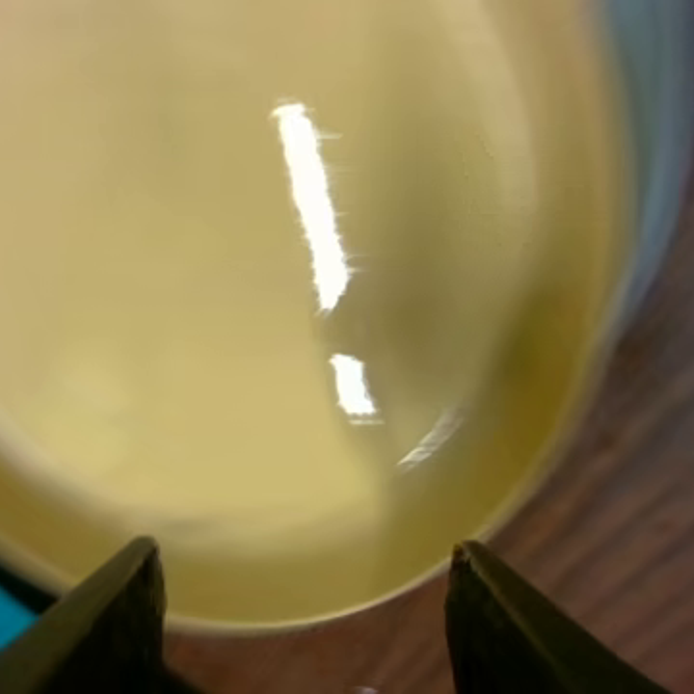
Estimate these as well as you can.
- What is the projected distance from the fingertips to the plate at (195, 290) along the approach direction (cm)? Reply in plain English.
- The forward offset of the plate at (195, 290) from the gripper's fingertips along the gripper's pointing direction is 8.4 cm.
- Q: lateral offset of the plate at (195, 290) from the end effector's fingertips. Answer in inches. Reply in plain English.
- For the fingers to line up with the plate at (195, 290), the hand should shift 1.1 in left.
